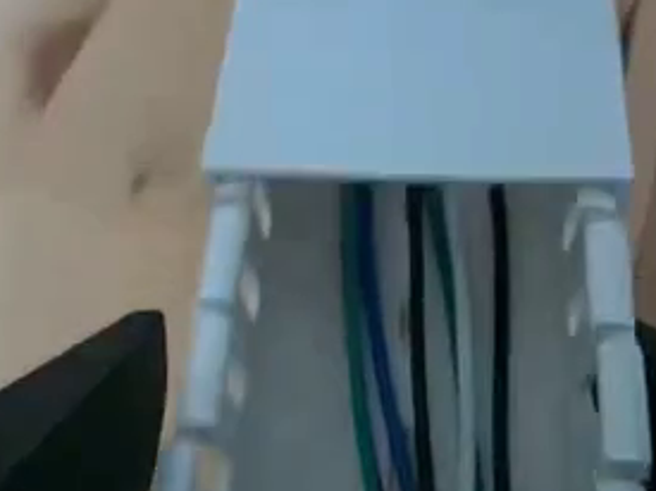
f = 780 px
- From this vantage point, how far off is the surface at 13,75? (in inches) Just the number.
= 6.6
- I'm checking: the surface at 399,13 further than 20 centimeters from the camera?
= no
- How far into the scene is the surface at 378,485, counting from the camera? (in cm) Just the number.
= 11.3
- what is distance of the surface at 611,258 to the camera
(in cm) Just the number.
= 9.1
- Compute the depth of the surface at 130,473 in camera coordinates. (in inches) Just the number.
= 3.5
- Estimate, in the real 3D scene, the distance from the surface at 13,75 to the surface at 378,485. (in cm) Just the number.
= 11.9
